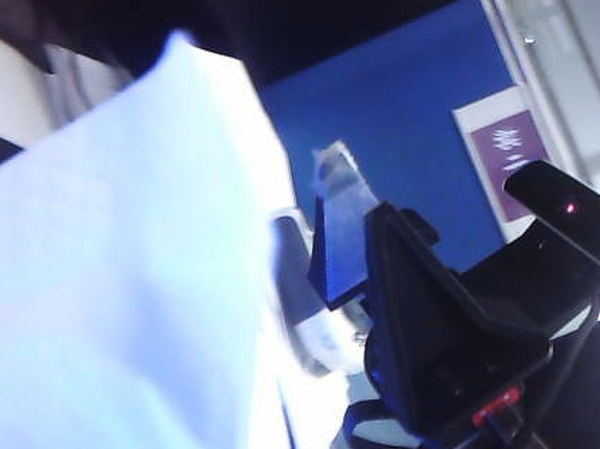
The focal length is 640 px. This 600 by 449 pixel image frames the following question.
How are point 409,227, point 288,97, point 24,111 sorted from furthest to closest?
1. point 288,97
2. point 24,111
3. point 409,227

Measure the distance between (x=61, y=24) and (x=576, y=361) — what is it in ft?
1.772

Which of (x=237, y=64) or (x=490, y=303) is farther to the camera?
(x=237, y=64)

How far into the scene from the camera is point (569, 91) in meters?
0.802

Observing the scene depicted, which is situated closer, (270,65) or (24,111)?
(24,111)

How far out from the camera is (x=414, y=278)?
0.728 feet

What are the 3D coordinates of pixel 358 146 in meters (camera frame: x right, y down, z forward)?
(0.071, -0.095, 0.781)

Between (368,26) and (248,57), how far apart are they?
0.139 m

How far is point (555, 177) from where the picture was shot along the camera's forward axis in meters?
0.286

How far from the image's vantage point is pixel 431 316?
23.0 cm

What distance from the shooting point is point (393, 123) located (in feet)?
2.537

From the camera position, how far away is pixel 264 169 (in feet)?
2.239

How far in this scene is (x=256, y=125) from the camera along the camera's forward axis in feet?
2.287

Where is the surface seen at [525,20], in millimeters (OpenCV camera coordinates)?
(290, -263, 815)

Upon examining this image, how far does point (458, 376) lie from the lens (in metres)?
0.231

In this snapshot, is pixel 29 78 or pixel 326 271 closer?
pixel 326 271

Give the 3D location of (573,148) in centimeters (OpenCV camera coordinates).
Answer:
(34.9, -9.8, 80.2)

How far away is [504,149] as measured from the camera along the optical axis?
74.6 cm

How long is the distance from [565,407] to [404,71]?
53.9 centimetres

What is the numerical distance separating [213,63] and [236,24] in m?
0.069

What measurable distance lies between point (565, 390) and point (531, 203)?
9.7cm

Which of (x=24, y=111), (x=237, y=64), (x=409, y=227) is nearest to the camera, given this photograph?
(x=409, y=227)

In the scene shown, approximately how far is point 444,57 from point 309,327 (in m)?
0.392
